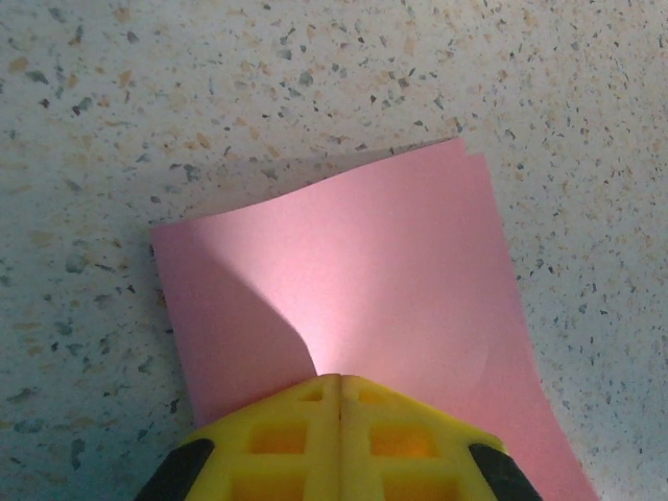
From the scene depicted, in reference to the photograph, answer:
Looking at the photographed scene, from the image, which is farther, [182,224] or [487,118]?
[487,118]

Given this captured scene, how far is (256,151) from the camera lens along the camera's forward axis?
0.09 meters

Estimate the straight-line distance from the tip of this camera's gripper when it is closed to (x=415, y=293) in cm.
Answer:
3.4

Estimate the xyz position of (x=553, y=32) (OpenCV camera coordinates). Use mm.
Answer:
(78, -77, 142)

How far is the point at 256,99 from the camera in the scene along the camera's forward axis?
9.2 cm

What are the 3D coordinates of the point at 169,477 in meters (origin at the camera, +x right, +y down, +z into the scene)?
(-0.023, 0.032, 0.056)

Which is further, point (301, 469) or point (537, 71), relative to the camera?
point (537, 71)

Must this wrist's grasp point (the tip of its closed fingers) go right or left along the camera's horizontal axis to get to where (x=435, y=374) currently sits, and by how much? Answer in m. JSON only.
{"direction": "right", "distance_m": 0.026}

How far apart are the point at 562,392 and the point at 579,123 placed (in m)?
0.10

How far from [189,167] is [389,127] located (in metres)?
0.05

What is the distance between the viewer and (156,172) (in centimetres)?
8.2

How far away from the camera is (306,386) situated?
3.30 inches

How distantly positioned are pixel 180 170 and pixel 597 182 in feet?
0.47

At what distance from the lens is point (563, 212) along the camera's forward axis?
0.14 m

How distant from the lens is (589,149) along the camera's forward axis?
147mm

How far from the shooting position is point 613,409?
0.14 m

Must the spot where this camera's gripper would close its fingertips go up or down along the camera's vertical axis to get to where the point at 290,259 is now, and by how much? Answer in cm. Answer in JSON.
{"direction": "up", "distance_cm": 3.2}

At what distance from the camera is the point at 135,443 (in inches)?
3.03

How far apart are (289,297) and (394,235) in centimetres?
3.2

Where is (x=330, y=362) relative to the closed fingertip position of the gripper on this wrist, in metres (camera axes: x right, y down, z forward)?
(-0.002, -0.008, 0.003)

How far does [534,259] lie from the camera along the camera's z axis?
130mm

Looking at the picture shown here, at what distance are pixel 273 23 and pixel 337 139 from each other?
0.03 m

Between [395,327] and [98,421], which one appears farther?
[395,327]

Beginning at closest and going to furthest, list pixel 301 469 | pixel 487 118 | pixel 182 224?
pixel 301 469 → pixel 182 224 → pixel 487 118

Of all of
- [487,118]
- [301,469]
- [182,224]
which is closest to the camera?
[301,469]

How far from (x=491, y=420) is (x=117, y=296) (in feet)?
0.34

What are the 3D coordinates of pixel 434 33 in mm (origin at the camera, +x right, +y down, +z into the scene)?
(29, -63, 117)
